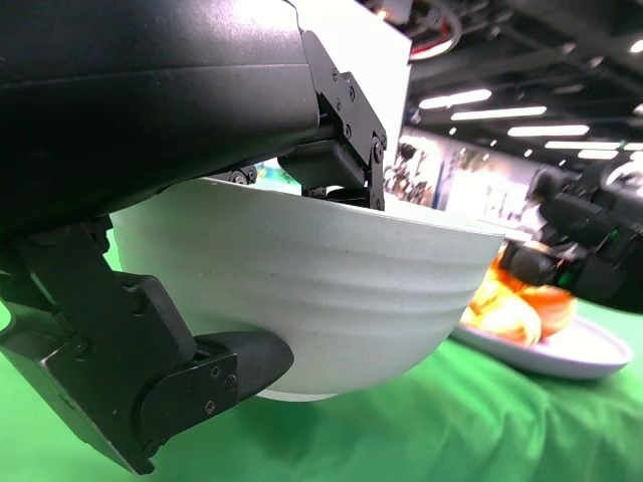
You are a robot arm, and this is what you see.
- From the camera, how far is the spot at (554, 423)? No need to be exact.
- 27 cm
- In this image, which is closer: the spot at (474, 420) or the spot at (492, 336)?
- the spot at (474, 420)
- Tell which is farther away: the spot at (492, 121) or the spot at (605, 388).
- the spot at (492, 121)
- what's the real distance the spot at (554, 423) to the spot at (492, 336)
No need to be exact.
- 8 cm
